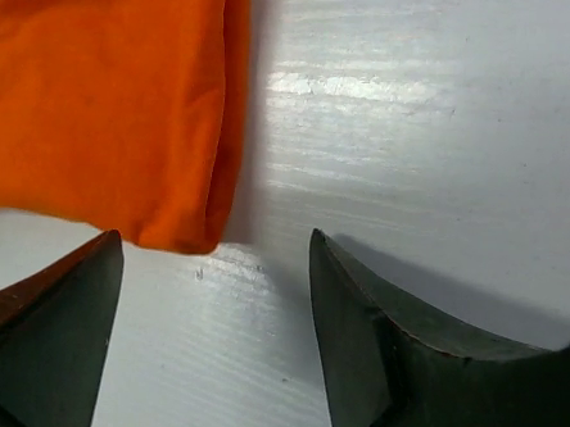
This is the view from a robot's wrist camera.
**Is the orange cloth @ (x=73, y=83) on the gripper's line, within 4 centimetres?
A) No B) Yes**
A

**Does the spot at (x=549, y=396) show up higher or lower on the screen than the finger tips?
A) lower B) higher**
A

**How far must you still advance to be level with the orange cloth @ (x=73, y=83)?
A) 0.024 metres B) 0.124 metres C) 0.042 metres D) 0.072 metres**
D

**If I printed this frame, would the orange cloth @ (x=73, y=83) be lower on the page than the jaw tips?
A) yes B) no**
B

